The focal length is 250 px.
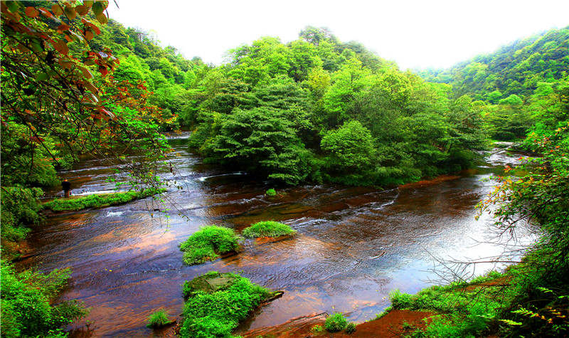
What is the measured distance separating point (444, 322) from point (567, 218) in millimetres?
2530

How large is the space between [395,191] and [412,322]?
13445 mm

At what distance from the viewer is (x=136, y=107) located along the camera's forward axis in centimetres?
535

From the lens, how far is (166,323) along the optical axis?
5.43m

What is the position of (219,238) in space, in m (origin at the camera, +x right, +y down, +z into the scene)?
(-2.29, 2.46, 8.92)

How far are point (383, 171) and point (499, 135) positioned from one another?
29.0m

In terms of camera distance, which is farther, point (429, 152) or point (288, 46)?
point (288, 46)

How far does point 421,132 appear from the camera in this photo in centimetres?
2081

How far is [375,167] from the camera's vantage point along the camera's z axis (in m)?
18.2

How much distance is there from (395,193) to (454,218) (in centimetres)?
452

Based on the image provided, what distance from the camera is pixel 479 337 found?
12.3 ft

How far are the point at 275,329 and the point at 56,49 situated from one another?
5.73 meters

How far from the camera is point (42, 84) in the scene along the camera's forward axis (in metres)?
1.83

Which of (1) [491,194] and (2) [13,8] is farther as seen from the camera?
(1) [491,194]

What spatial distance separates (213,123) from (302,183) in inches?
371

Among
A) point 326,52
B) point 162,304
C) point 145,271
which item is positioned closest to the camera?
point 162,304

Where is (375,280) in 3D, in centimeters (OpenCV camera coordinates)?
(270, 330, 753)

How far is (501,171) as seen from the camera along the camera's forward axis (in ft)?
72.2

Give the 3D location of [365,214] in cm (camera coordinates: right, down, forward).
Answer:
(422, 236, 1312)

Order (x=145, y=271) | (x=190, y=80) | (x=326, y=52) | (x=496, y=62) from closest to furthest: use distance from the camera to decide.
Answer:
(x=145, y=271), (x=326, y=52), (x=190, y=80), (x=496, y=62)

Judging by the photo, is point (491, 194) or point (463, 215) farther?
point (463, 215)

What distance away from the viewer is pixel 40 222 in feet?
32.9

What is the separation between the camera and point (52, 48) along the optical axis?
172cm
